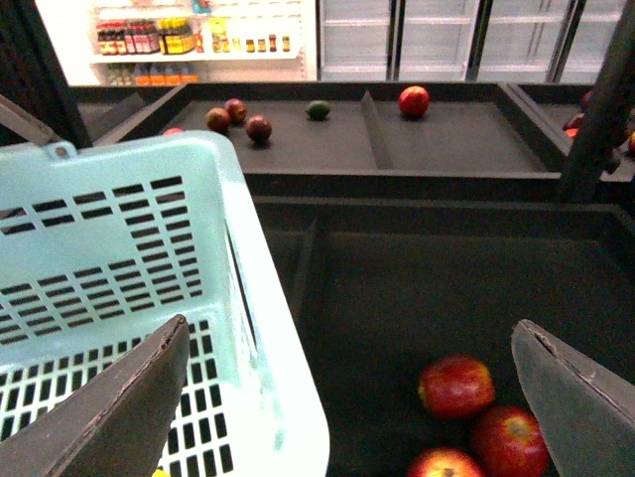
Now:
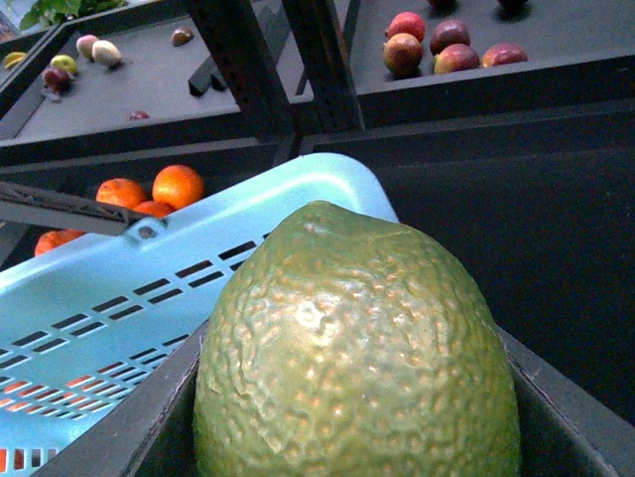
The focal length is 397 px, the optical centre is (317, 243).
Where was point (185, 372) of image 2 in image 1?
on the gripper
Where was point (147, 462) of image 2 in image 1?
on the gripper
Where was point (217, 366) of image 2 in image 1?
moved
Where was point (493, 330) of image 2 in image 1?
on the gripper
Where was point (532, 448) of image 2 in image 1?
on the gripper
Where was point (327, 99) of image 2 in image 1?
hidden
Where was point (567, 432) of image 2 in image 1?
on the gripper
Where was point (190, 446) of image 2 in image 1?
on the gripper
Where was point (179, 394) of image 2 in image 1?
on the gripper
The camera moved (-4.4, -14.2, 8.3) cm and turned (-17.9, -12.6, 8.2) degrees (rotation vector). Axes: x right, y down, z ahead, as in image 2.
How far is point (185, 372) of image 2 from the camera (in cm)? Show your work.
Match in image 1: it moves with the camera, so can't triangulate
Depth by eye ≈ 7.2 cm
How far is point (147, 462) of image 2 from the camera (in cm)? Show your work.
Match in image 1: it moves with the camera, so can't triangulate
Depth by eye ≈ 5.9 cm
